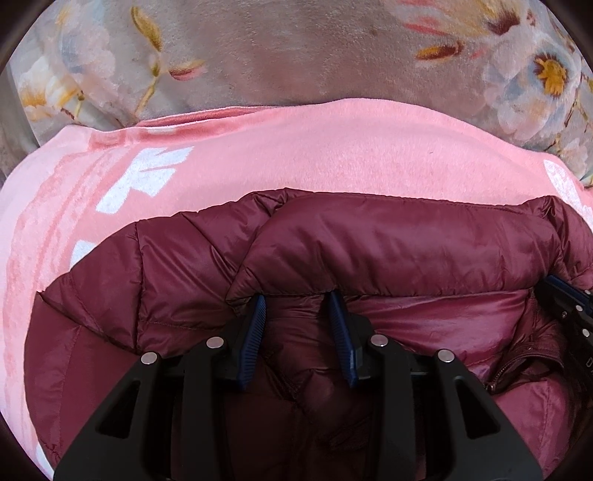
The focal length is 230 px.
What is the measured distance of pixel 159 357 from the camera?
63 mm

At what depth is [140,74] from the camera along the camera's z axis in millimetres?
164

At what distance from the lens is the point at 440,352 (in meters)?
0.06

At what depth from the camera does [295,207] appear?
0.357ft

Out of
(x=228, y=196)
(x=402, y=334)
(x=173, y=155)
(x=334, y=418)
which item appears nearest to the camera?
(x=334, y=418)

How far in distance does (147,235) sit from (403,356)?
0.454ft

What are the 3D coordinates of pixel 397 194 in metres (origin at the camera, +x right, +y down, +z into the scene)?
(0.064, -0.029, 0.133)

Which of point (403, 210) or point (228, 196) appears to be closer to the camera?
point (403, 210)

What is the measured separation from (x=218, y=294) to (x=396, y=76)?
9.79 inches

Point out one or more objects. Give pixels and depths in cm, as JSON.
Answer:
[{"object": "maroon puffer jacket", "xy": [388, 243], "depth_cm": 9.4}, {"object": "pink cloth", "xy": [297, 147], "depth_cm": 16.8}]

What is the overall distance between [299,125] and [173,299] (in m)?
0.17

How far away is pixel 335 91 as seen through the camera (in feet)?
0.67

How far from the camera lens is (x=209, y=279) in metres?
0.10

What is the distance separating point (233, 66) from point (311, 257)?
21.0cm

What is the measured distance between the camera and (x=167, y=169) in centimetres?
18.3

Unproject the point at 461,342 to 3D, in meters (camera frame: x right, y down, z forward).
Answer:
(0.080, 0.050, 0.080)

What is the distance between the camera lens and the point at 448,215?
0.10m

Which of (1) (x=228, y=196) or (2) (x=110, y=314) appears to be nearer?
(2) (x=110, y=314)
